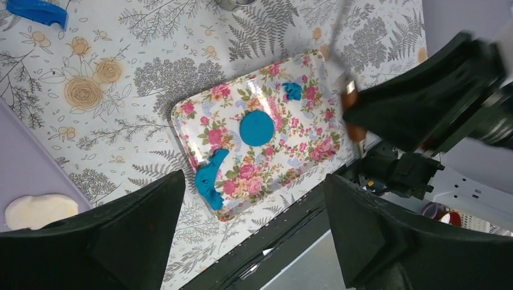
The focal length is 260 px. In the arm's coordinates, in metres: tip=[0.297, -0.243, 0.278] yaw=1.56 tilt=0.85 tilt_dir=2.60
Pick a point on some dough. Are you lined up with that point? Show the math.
Dough: at (32, 211)
Spot straight below the gripper: (163, 134)
Error right in the picture ~ -0.156 m
Error up in the picture ~ -0.085 m
Picture right, in the arm's axes = (cos(yaw), sin(yaw)) = (cos(1.56), sin(1.56)) = (0.011, 1.000)
Picture up, in the arm's axes = (-sin(yaw), cos(yaw)) = (-1.000, 0.011)
Move = error right * picture right + error up * picture up = -0.156 * (0.011, 1.000) + (-0.085) * (-1.000, 0.011) = (0.083, -0.157) m
Target = tip + move = (0.297, -0.243) + (0.083, -0.157) = (0.380, -0.400) m
Length of the move = sqrt(0.083**2 + (-0.157)**2) = 0.178 m
Lined up (within 0.02 m)? 0.178 >= 0.02, so no
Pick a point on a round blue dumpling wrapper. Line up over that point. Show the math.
Round blue dumpling wrapper: at (257, 124)
Spot straight below the gripper: (163, 134)
Error right in the picture ~ 0.152 m
Error up in the picture ~ 0.010 m
Picture right, in the arm's axes = (cos(yaw), sin(yaw)) = (cos(1.56), sin(1.56)) = (0.011, 1.000)
Picture up, in the arm's axes = (-sin(yaw), cos(yaw)) = (-1.000, 0.011)
Move = error right * picture right + error up * picture up = 0.152 * (0.011, 1.000) + 0.010 * (-1.000, 0.011) = (-0.008, 0.152) m
Target = tip + move = (0.297, -0.243) + (-0.008, 0.152) = (0.289, -0.091) m
Length of the move = sqrt((-0.008)**2 + 0.152**2) = 0.152 m
Lined up to begin with (within 0.02 m)? 0.152 >= 0.02, so no
